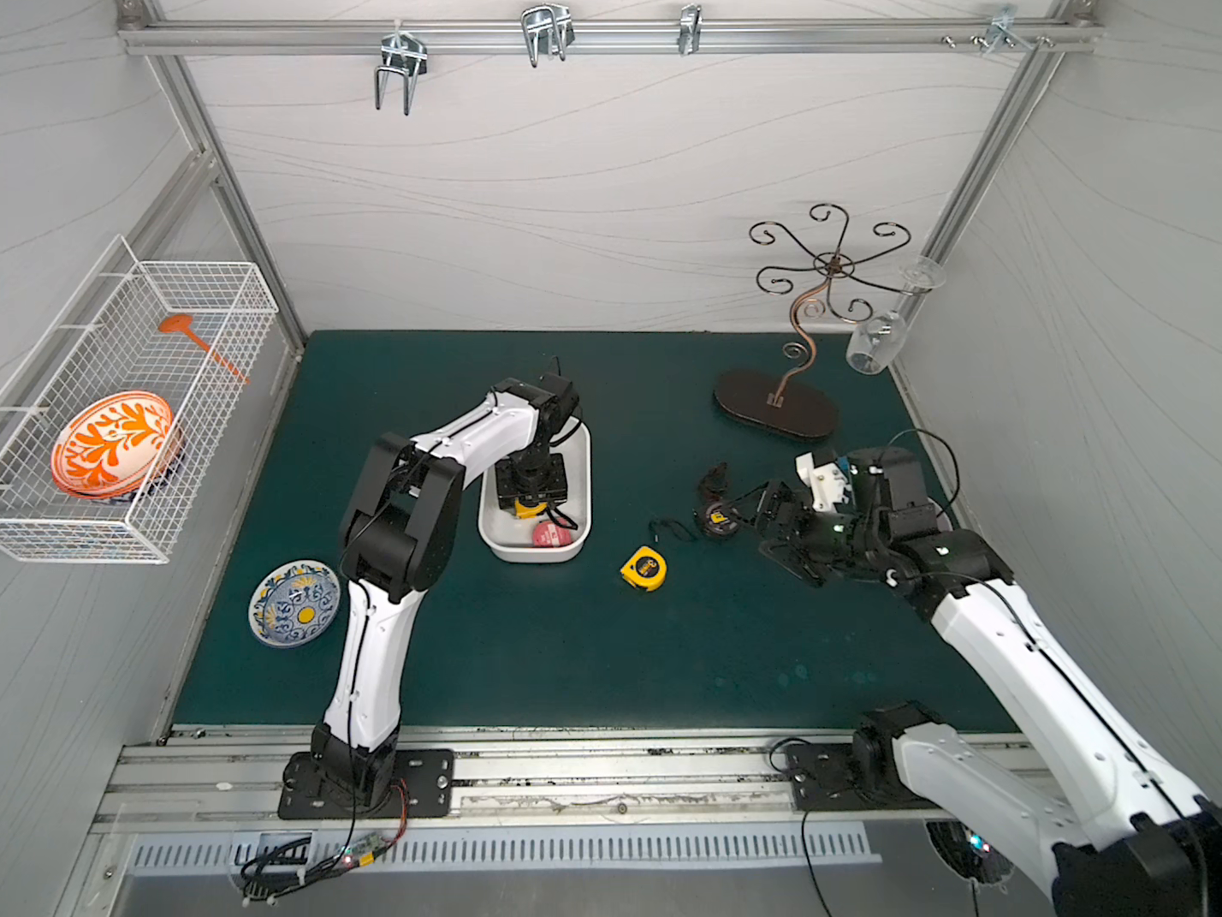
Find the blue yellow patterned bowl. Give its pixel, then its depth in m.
(299, 598), 0.884 m
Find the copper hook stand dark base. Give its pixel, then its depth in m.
(790, 400), 1.110 m
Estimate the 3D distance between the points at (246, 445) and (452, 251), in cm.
49.1
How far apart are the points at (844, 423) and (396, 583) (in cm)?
83.5
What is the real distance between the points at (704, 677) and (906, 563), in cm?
37.3
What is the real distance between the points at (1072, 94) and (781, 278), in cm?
47.1
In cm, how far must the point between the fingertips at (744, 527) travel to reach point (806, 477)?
10.0
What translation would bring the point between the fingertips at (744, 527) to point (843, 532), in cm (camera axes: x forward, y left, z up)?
-12.7, -7.0, 2.3
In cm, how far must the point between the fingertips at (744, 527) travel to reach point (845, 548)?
15.0
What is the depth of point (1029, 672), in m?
0.47
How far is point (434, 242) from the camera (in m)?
1.09
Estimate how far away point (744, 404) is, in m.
1.10
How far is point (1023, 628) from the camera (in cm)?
49.7
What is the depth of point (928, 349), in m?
1.16
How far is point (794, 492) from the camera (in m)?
0.70
